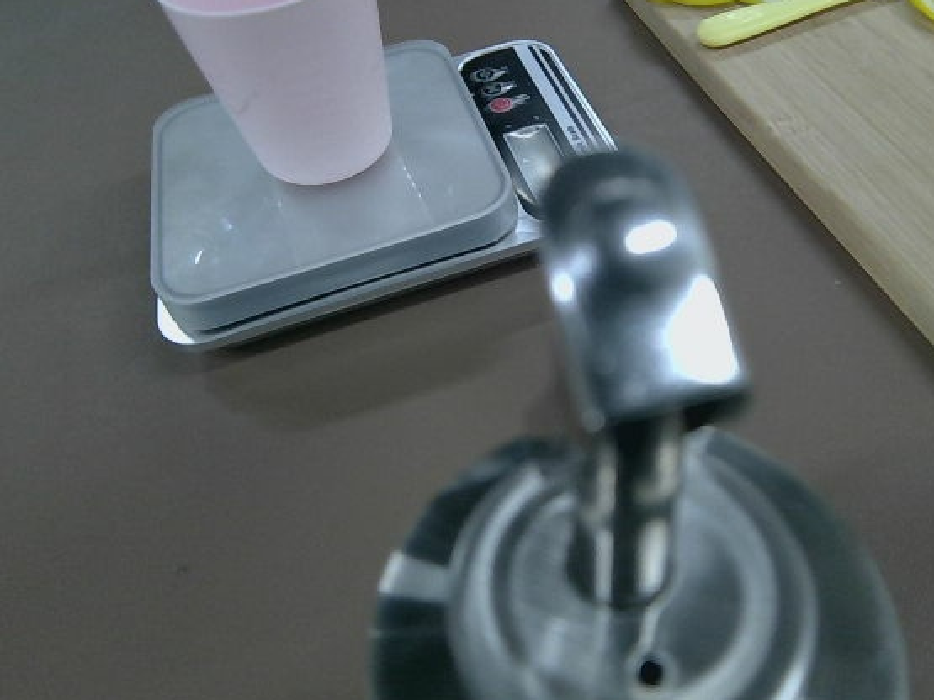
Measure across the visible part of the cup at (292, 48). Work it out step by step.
Physical size ~ 6.6 cm
Opposite edges: (196, 62), (381, 37)
Size in the image = sqrt((381 - 196)**2 + (62 - 37)**2) = 187 px
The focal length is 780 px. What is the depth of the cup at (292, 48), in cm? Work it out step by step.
Distance = focal length * physical size / size in the image = 780 * 6.6 / 187 = 27.5 cm
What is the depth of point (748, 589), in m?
0.176
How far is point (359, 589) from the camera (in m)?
0.250
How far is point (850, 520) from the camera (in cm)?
24.7
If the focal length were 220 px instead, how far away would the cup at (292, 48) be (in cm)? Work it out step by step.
Distance = focal length * physical size / size in the image = 220 * 6.6 / 187 = 7.8 cm
